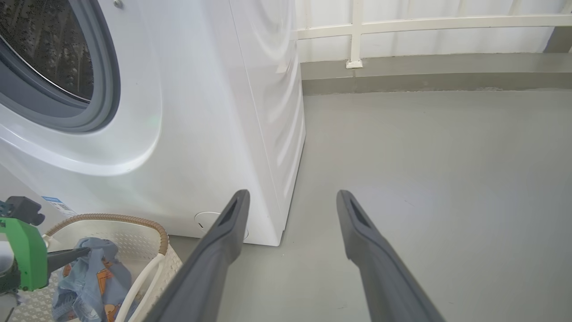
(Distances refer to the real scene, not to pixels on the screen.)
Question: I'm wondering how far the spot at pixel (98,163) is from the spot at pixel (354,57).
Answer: About 0.908 m.

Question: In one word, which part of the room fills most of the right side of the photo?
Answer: Floor

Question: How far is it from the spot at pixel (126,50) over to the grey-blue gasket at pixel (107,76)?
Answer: It comes to 0.049 m.

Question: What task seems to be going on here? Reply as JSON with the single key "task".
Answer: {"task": "handling laundry between a basket and a front-loading machine"}

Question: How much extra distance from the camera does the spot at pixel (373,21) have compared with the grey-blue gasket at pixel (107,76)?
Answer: Depth difference is 0.585 m.

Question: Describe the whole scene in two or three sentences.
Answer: A large white front-loading machine with a round door stands on a smooth grey floor, with a pale railing along the back. At the lower left is a light-coloured basket holding blue and orange-brown fabric, with a green and black device reaching in from the edge. Two dark gripper fingers extend up from the bottom of the view.

